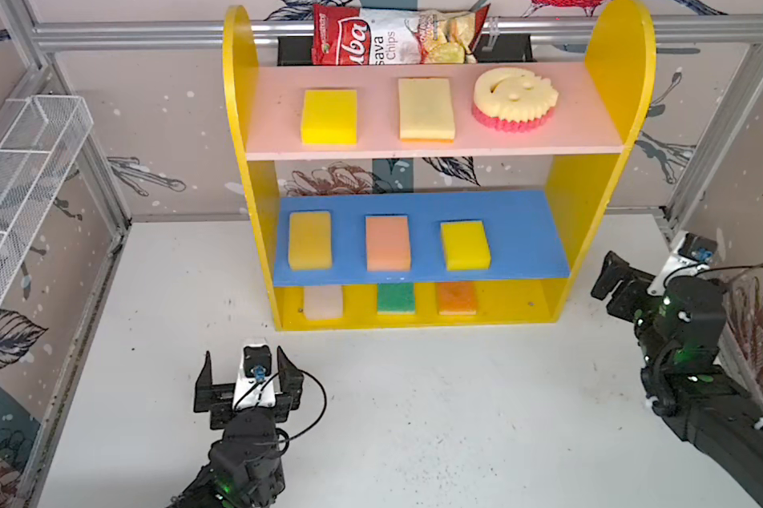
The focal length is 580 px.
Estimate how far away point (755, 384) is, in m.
1.031
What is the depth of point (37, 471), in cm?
94.5
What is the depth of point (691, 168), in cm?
119.2
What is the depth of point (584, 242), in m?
0.897
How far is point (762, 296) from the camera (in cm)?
100.7
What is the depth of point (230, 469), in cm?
60.7
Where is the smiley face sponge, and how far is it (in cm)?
(510, 100), 75.4 cm
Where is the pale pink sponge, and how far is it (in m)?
(322, 302), 1.048 m
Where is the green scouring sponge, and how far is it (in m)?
(394, 298), 1.067 m
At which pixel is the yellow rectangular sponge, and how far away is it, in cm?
(310, 234), 98.1 cm
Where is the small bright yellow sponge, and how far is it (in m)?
(466, 247), 0.960 m
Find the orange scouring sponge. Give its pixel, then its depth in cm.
(455, 298), 106.2 cm
